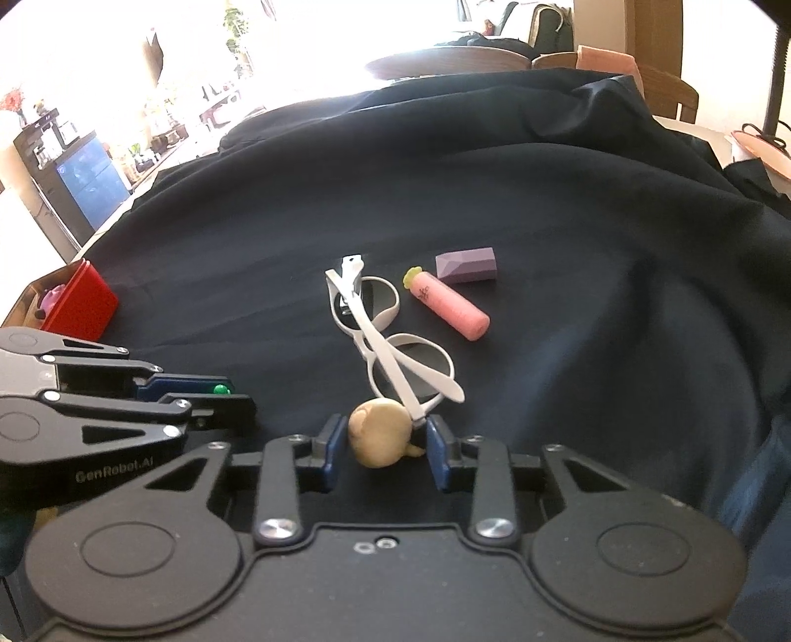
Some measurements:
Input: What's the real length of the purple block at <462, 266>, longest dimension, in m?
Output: 0.036 m
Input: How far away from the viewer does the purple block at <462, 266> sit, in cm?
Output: 21.6 cm
